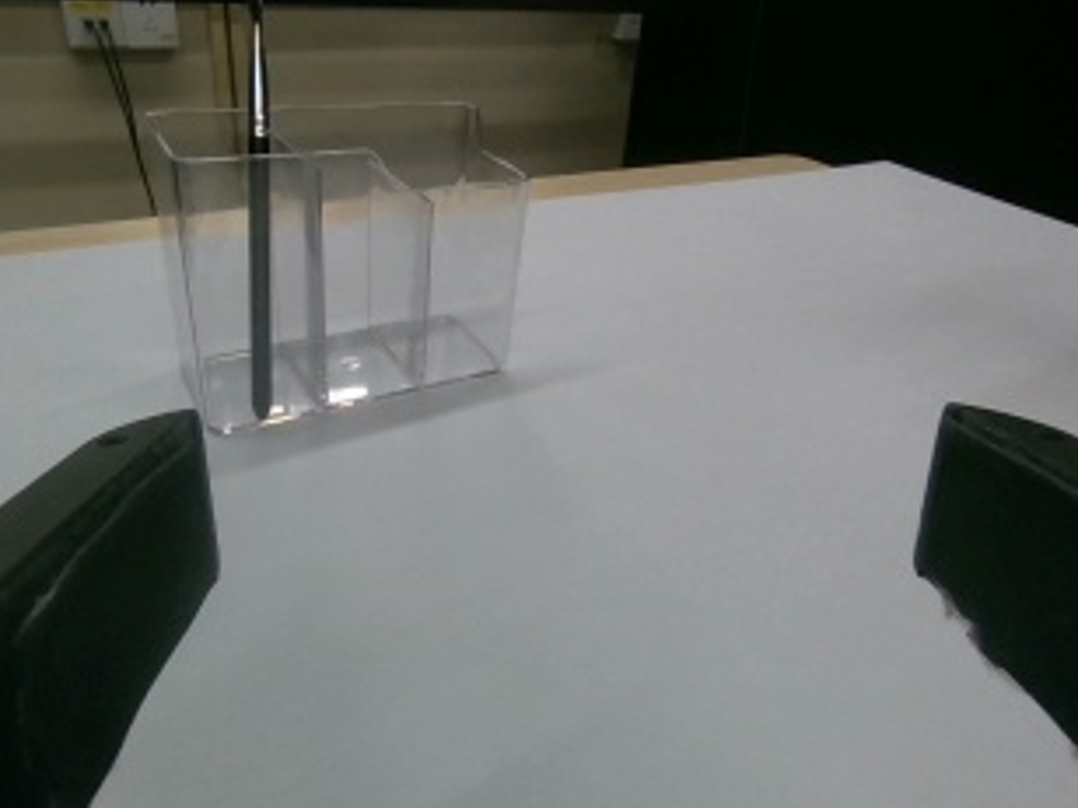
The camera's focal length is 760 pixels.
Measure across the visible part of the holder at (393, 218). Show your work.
True size: about 11.4 cm
Edges: (330, 106), (370, 397)
Size in pixels = sqrt((370 - 330)^2 + (397 - 106)^2) = 294 px
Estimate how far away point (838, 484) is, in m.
0.284
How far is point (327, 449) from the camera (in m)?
0.277
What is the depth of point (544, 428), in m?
0.300
